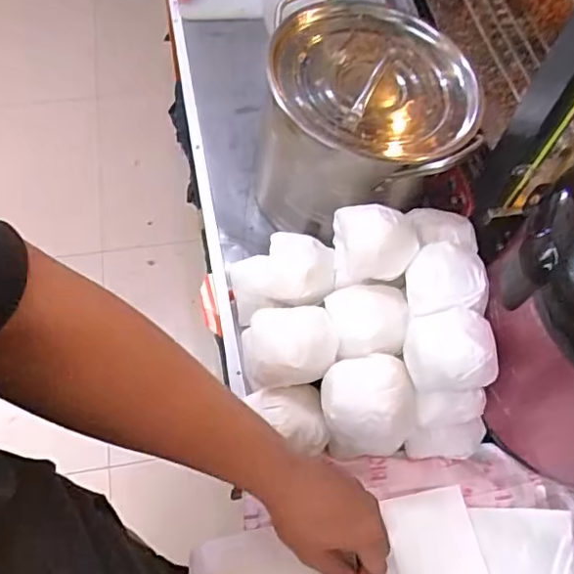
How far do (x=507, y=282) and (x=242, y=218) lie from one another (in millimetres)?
318

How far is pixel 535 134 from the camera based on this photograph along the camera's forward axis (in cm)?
51.6

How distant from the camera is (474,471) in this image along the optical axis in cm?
56.8

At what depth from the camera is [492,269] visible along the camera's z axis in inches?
22.96

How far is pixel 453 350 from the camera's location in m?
0.486

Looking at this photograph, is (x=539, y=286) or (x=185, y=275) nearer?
(x=539, y=286)

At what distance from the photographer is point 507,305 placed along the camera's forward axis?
502 mm

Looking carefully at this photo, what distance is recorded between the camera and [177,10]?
0.840 m

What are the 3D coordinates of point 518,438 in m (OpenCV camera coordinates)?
(0.227, 0.149, 0.570)

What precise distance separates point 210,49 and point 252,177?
21.3cm

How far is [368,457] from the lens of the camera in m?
0.554

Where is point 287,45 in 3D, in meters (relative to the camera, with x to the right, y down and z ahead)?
(0.001, -0.250, 0.595)

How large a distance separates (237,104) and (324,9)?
210 millimetres

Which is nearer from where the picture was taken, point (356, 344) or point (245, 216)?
point (356, 344)

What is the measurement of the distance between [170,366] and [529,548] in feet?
1.302

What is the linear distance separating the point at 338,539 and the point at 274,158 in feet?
1.362

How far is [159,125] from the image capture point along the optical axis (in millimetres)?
1665

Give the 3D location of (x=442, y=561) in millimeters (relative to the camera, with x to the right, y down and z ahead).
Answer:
(141, 250, 531)

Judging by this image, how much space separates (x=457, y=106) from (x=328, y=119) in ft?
0.475

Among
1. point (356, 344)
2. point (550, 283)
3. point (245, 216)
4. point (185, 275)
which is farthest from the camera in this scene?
point (185, 275)

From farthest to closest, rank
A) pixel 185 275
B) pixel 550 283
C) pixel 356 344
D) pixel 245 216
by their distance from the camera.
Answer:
pixel 185 275
pixel 245 216
pixel 356 344
pixel 550 283

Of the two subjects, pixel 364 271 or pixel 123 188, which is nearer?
pixel 364 271

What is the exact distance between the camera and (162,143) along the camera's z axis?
1621 millimetres
